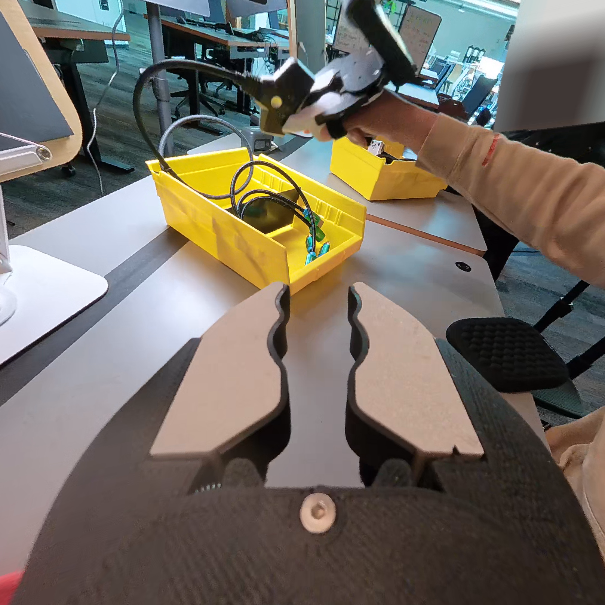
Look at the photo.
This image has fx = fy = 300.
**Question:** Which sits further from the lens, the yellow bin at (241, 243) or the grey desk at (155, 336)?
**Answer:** The yellow bin.

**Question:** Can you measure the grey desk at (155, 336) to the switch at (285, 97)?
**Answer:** 13.8 inches.

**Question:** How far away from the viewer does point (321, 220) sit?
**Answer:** 20.8 inches.

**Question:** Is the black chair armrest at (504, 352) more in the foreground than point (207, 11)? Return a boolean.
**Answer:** True

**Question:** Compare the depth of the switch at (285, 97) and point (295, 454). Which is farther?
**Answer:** The switch at (285, 97).

